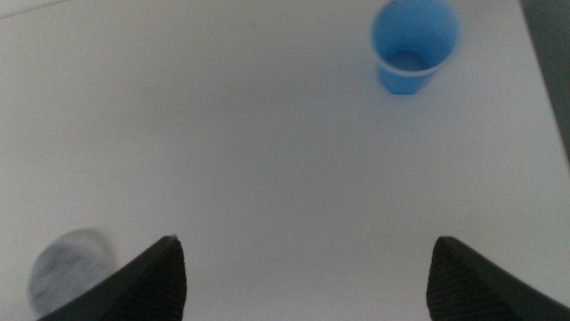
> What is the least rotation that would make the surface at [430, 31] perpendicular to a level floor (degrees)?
3
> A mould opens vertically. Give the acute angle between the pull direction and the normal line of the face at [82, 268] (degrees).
1
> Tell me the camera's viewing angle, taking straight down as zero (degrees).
17
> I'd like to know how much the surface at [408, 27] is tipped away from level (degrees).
89
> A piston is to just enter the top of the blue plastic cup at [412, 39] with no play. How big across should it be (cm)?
6
